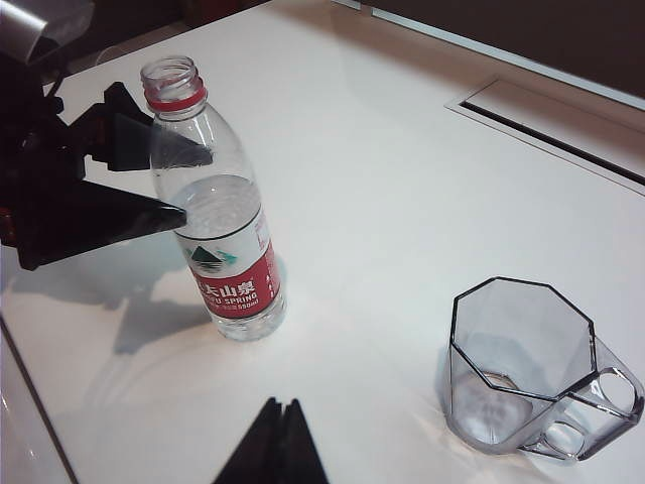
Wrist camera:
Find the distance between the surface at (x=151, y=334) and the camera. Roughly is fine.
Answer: 40 cm.
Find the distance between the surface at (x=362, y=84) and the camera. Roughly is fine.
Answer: 67 cm.
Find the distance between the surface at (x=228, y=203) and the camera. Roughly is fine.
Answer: 27 cm.
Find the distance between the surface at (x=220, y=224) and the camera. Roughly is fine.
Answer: 28 cm.
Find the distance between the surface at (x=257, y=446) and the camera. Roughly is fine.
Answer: 8 cm.
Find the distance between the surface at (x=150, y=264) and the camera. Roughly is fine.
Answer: 45 cm.
